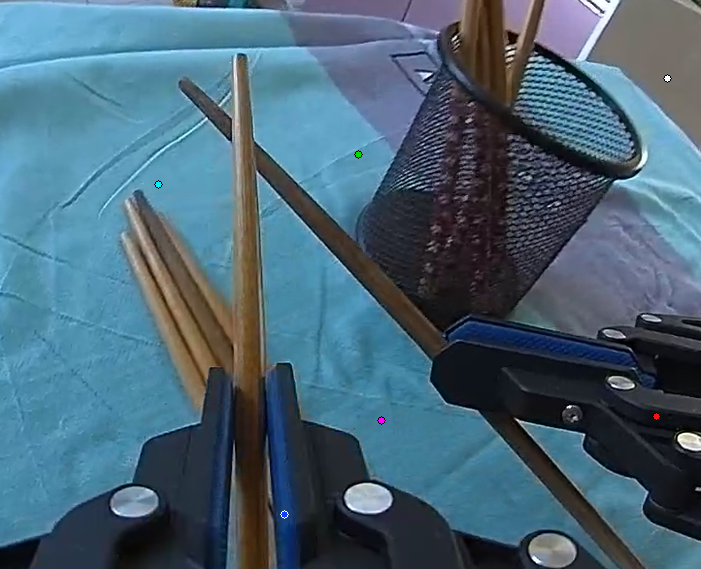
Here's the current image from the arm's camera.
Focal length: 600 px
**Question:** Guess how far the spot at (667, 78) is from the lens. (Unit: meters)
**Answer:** About 0.850 meters.

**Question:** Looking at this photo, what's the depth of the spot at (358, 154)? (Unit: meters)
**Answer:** About 0.276 meters.

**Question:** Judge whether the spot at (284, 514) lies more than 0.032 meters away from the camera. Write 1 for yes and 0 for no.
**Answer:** 1

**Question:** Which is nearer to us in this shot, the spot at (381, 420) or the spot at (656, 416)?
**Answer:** The spot at (656, 416).

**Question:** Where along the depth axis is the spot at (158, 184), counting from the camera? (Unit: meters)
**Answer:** About 0.216 meters.

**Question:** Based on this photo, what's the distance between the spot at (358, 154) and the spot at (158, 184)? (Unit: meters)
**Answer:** About 0.100 meters.

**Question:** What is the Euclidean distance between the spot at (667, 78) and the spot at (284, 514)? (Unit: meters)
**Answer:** About 1.012 meters.

